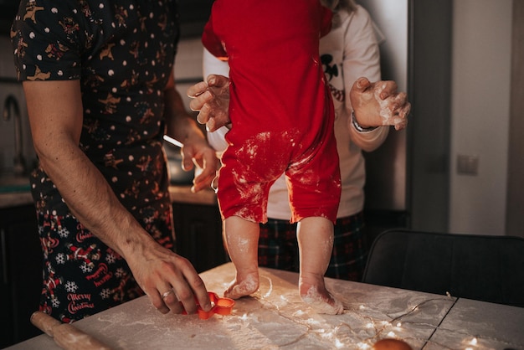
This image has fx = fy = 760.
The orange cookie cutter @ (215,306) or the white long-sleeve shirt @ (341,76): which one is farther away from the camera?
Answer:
The white long-sleeve shirt
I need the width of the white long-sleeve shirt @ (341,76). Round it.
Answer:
Approximately 0.5 m
